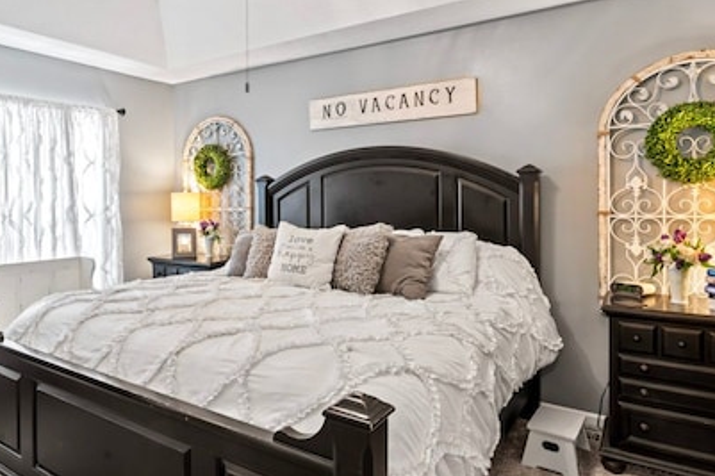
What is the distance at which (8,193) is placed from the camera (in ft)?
12.2

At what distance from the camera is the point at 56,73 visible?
13.2ft

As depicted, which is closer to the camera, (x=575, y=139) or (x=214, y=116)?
(x=575, y=139)

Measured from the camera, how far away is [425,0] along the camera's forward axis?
3.19m

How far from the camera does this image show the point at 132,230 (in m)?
4.77

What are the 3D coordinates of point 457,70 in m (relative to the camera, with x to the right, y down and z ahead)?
(0.66, -1.14, 3.66)

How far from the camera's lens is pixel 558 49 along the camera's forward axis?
3.35 m

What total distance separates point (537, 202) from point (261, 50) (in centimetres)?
228

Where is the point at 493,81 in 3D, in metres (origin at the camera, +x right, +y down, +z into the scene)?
(0.86, -1.02, 3.55)

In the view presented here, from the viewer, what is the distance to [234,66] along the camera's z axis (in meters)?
4.48

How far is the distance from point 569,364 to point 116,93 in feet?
13.6

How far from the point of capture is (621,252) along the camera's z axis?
329 cm

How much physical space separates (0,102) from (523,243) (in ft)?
12.4

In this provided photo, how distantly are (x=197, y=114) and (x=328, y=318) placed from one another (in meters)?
3.40

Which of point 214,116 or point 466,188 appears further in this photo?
point 214,116

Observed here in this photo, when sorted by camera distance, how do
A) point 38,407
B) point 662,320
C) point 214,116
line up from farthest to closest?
point 214,116
point 662,320
point 38,407

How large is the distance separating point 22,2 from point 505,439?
13.0 feet

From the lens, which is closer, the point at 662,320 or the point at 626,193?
the point at 662,320

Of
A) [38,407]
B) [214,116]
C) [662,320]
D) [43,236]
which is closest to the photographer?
[38,407]

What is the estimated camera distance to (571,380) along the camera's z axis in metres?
3.46

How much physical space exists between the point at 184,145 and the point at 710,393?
14.2ft

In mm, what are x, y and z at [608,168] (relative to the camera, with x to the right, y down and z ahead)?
(1411, -410, 3250)

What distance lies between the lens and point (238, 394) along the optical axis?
167 centimetres
